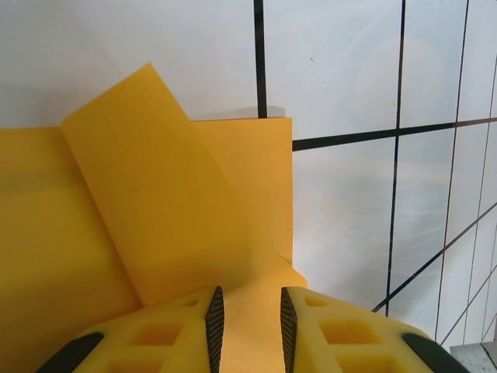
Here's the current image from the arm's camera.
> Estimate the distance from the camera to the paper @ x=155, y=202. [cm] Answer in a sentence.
The image puts the paper @ x=155, y=202 at a depth of 7.4 cm.
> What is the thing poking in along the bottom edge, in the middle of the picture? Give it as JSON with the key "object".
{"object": "a two-fingered gripper"}
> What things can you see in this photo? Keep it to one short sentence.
Yellow-orange paper-like sheets, a white surface with black grid lines, and a yellow gripper with black ridged tips.
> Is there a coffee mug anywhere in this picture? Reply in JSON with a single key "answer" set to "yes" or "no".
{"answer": "no"}
